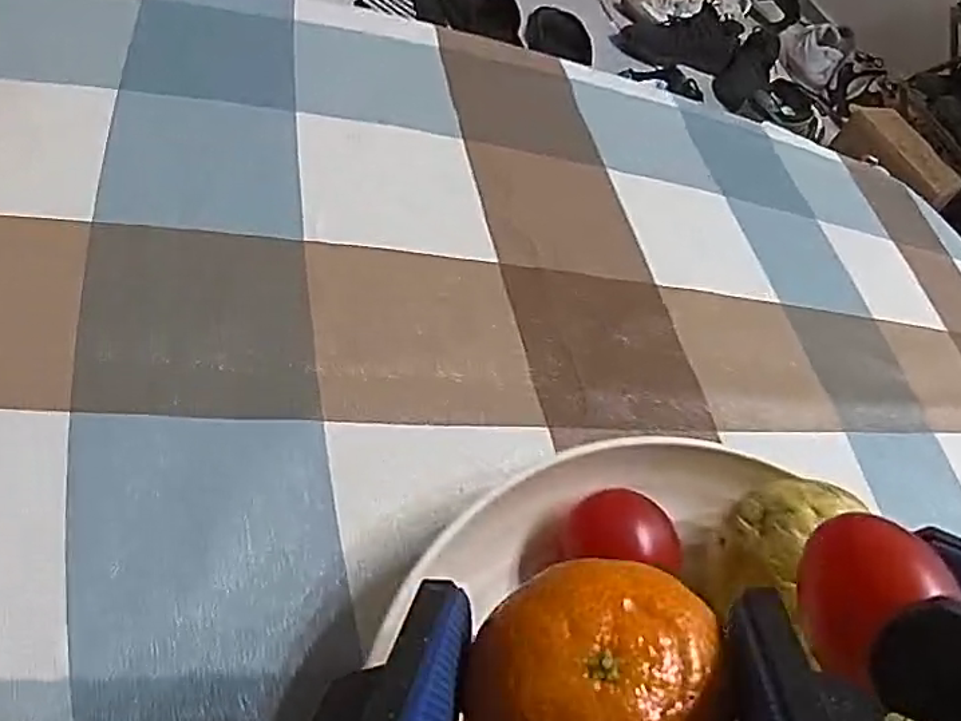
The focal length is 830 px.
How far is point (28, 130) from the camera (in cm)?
20.2
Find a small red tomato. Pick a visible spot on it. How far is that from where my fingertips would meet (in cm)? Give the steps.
Where the fingertips would meet: at (597, 607), depth ~ 13.1 cm
Small red tomato: at (616, 523), depth ~ 19.0 cm
Forward = object depth - fingertip depth = 19.0 - 13.1 = 5.9 cm
Right of the fingertips ~ 0.4 cm
Down from the fingertips ~ -0.4 cm
Distance = sqrt(forward**2 + right**2 + down**2) = sqrt(5.9**2 + 0.4**2 + (-0.4)**2) = 5.9 cm
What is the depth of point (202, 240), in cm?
21.4
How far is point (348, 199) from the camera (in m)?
0.253
